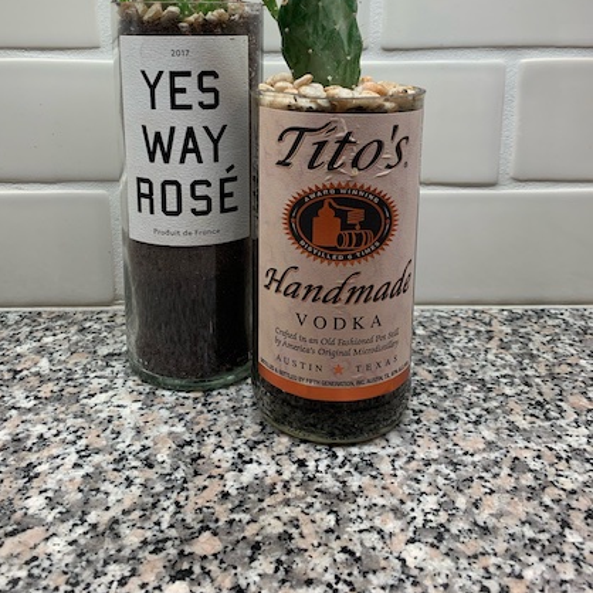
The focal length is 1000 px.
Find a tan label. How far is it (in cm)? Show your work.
Pixel: (338, 251)
Edges: (332, 399), (341, 115)
Size in pixels = sqrt((341 - 332)^2 + (399 - 115)^2) = 284 px
Physical size ≈ 13.0 cm
Distance from the camera = focal length * physical size / size in pixels = 1000 * 13.0 / 284 = 45.8 cm
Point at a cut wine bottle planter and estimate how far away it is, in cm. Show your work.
Pixel: (187, 189)
Edges: (187, 388), (190, 7)
Size in pixels = sqrt((190 - 187)^2 + (388 - 7)^2) = 381 px
Physical size ≈ 19.1 cm
Distance from the camera = focal length * physical size / size in pixels = 1000 * 19.1 / 381 = 50.1 cm
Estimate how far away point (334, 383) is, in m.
0.459
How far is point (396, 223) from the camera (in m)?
0.458
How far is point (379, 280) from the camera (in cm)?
45.8
